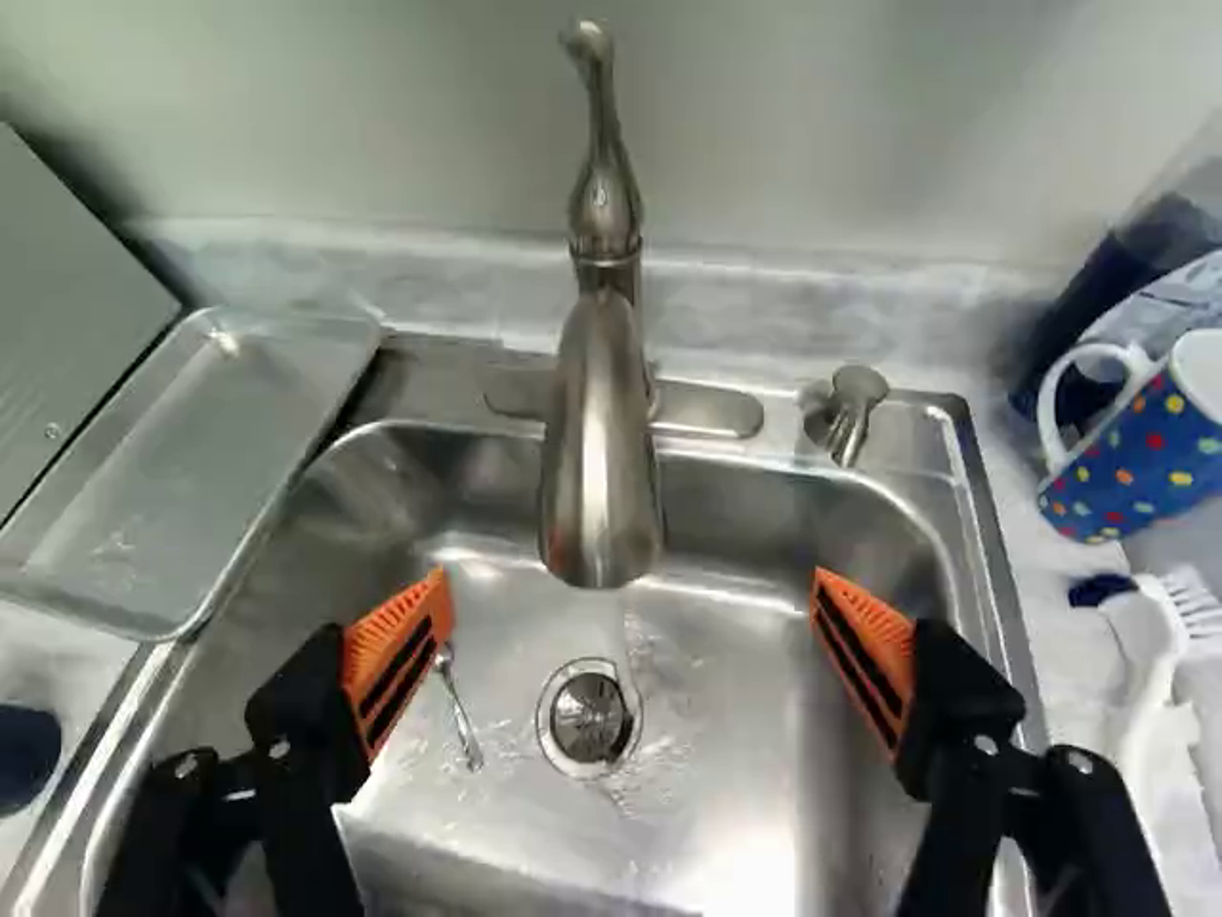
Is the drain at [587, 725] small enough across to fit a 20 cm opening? Yes
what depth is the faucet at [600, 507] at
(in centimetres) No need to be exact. 15 cm
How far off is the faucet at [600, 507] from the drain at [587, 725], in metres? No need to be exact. 0.40 m
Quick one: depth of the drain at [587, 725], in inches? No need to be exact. 18 in
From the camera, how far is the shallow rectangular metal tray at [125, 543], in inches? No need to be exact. 14 in
